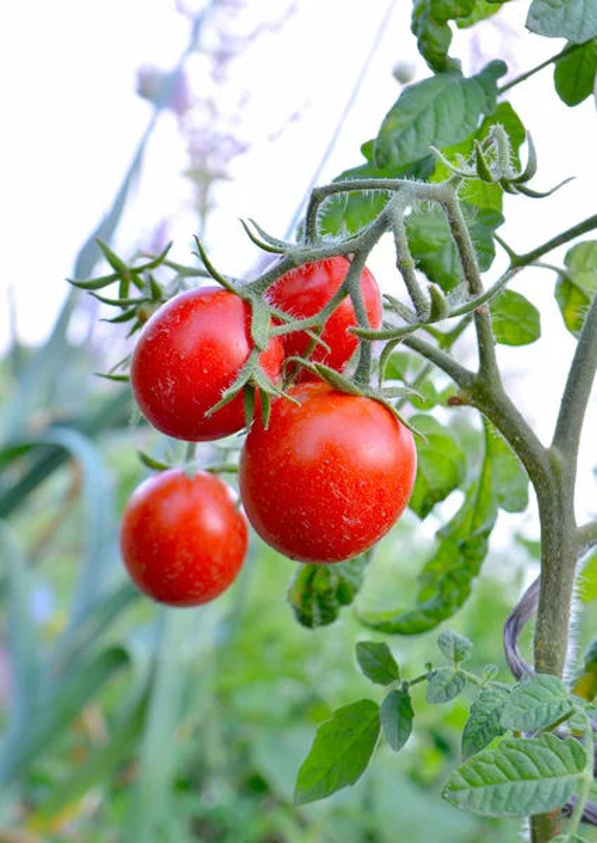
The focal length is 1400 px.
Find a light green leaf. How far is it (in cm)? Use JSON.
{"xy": [517, 777], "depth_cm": 23.2}
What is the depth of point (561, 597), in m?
0.28
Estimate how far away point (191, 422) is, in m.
0.27
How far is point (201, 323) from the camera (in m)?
0.27
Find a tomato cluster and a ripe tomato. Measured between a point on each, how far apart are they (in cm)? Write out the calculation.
Tomato cluster: pixel (281, 460), depth: about 26.6 cm
Ripe tomato: pixel (326, 474), depth: about 26.6 cm
Difference in the image plane: about 0.9 cm
Depth difference = 26.6 - 26.6 = 0.0 cm
Total distance = sqrt(difference in the image plane^2 + depth difference^2) = sqrt(0.9^2 + 0.0^2) = 0.9 cm
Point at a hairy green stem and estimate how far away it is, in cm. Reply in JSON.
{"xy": [474, 291], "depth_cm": 27.3}
